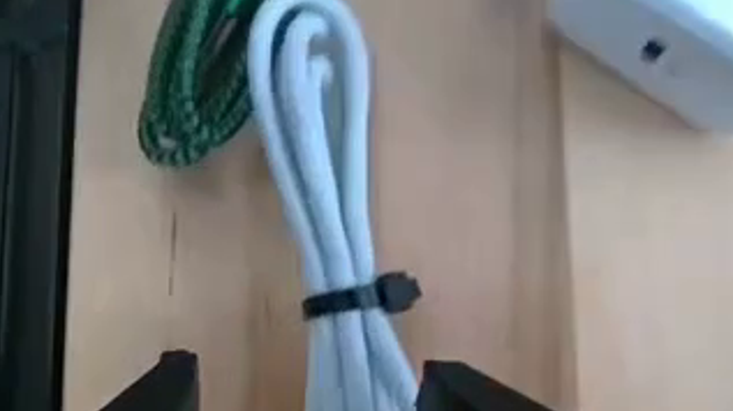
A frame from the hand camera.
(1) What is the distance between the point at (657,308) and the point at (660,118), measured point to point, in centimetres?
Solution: About 3.2 cm apart.
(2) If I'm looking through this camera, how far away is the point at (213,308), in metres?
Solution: Roughly 0.137 m from the viewpoint.
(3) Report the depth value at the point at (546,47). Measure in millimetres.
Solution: I'd estimate 140 mm.
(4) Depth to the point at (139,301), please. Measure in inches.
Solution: About 5.5 in from the camera.
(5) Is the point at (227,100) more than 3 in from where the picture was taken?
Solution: yes
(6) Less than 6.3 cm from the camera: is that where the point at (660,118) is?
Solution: no
